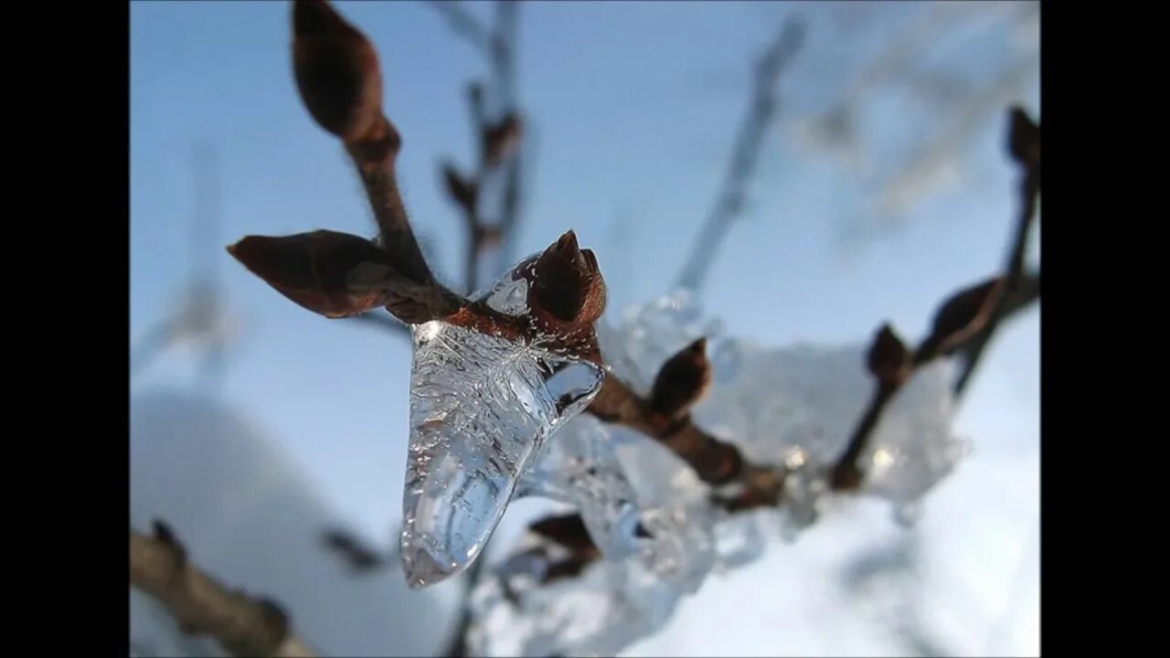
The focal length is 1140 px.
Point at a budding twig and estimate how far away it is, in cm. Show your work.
Position in the image: (1023, 228)
Endpoints: (962, 392), (1037, 123)
Size in pixels = √((1037 - 962)² + (392 - 123)²) = 279 px
True size ≈ 1.8 cm
Depth = focal length · true size / size in pixels = 1140 · 1.8 / 279 = 7.4 cm
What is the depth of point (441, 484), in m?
0.037
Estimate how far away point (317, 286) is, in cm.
3.8
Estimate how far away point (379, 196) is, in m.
0.041
